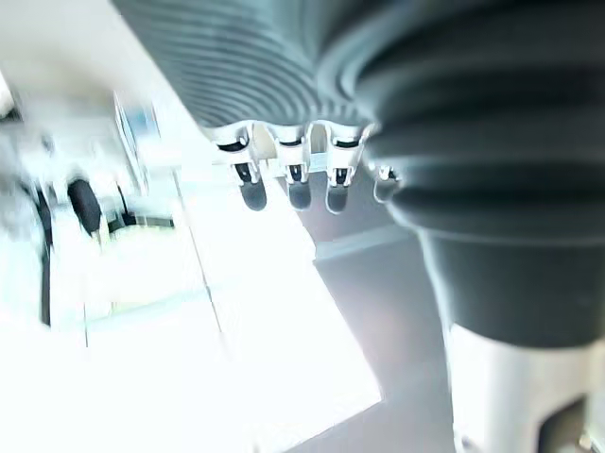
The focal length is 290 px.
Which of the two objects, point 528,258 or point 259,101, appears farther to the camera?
point 259,101

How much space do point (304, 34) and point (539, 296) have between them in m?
0.079

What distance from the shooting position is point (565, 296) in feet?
0.204

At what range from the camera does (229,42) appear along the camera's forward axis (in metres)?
0.071

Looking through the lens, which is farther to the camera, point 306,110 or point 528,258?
point 306,110

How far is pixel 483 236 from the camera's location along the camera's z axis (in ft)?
0.205

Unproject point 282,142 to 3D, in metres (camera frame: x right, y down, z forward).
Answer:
(-0.013, -0.043, 0.132)

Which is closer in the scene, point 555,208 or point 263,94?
point 555,208

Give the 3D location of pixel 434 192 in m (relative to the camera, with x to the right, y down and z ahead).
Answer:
(0.029, -0.010, 0.067)

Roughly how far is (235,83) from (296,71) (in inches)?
0.72

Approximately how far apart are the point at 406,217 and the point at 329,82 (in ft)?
0.130

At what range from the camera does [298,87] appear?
0.082m

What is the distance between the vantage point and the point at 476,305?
71 millimetres

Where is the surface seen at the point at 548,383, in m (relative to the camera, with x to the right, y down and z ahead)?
(0.056, 0.035, 0.068)

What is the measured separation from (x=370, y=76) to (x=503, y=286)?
0.056m

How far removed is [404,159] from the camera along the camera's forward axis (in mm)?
67

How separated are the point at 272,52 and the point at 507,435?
0.378 ft

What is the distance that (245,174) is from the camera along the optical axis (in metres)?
0.146

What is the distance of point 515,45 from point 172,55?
82 millimetres

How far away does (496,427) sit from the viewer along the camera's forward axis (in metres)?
0.075

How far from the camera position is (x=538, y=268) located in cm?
6.2
